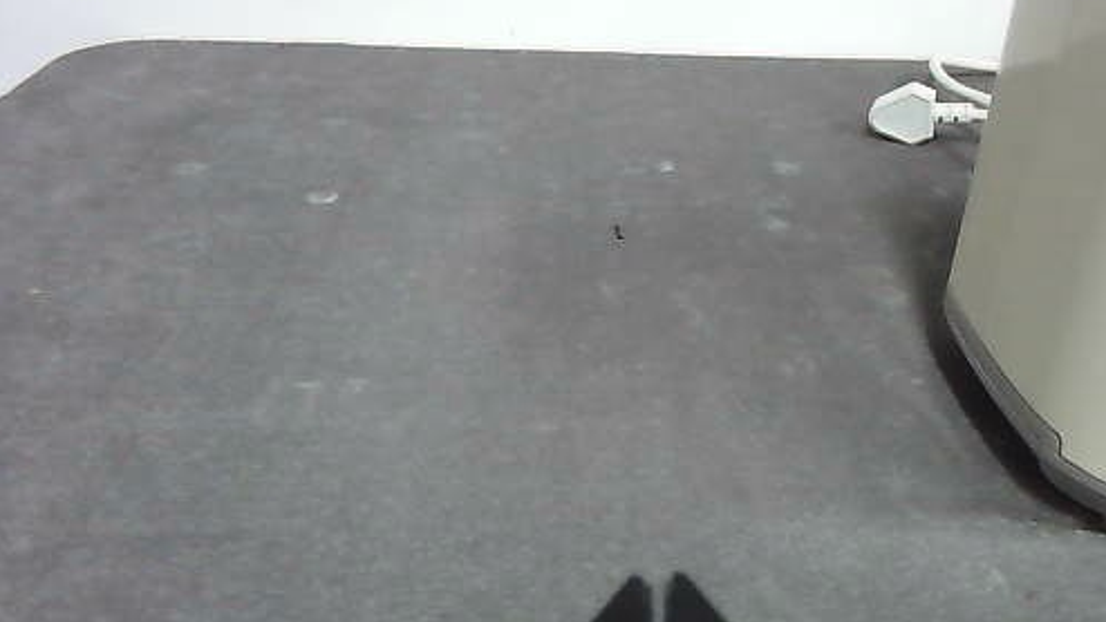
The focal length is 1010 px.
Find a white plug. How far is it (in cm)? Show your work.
Location: (907, 112)
Edge pixels: (915, 83), (934, 136)
Size in the image = sqrt((934 - 915)^2 + (136 - 83)^2) = 56 px
True size ≈ 3.3 cm
Distance = focal length * true size / size in the image = 1010 * 3.3 / 56 = 59.5 cm
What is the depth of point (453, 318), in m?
0.408
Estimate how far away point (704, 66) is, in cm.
70.1
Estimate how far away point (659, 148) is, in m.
0.569
